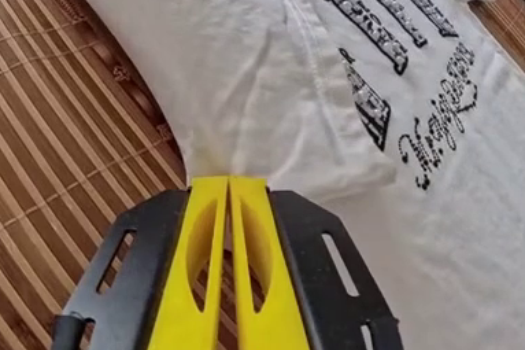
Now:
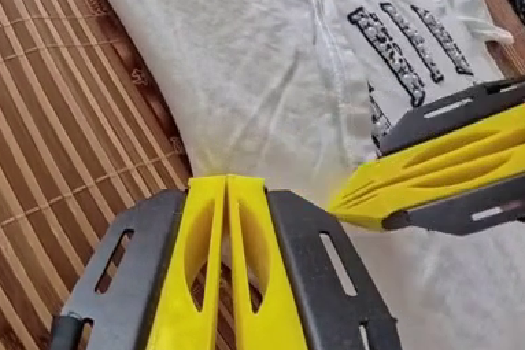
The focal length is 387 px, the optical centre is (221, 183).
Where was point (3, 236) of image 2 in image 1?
[7, 236]
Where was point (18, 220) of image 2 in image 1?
[19, 220]
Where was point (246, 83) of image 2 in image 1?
[219, 66]
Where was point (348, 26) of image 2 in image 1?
[322, 3]
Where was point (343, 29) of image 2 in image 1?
[314, 7]
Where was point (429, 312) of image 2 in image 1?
[434, 269]
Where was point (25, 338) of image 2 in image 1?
[36, 328]
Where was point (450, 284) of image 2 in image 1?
[454, 241]
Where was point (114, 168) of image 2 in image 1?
[103, 162]
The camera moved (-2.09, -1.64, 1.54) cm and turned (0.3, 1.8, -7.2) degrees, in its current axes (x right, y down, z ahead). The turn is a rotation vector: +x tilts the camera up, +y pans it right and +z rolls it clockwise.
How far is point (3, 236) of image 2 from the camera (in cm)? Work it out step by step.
Match in image 1: (7, 236)
Lens distortion: too large to triangulate
Estimated depth ≈ 23.3 cm
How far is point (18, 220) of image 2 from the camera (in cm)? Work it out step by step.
Match in image 1: (19, 220)
Lens distortion: too large to triangulate
Estimated depth ≈ 24.3 cm
